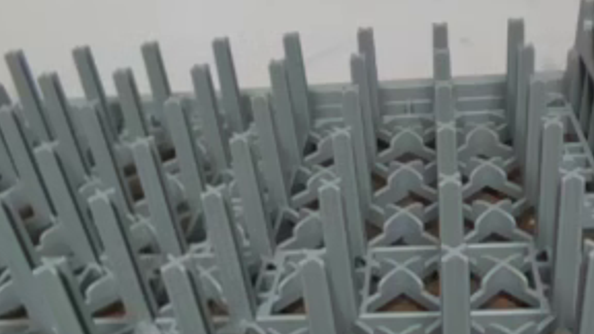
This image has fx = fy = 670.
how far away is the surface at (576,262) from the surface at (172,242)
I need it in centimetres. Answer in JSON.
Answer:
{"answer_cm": 22.0}
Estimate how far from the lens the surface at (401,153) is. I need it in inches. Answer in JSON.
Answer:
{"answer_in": 18.5}
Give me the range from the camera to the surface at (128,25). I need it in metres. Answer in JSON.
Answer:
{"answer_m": 0.619}
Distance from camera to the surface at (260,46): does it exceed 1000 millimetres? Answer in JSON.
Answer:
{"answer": false}
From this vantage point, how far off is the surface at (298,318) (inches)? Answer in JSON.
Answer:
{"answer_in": 13.2}
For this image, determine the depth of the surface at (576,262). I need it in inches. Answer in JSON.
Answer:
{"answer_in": 11.4}
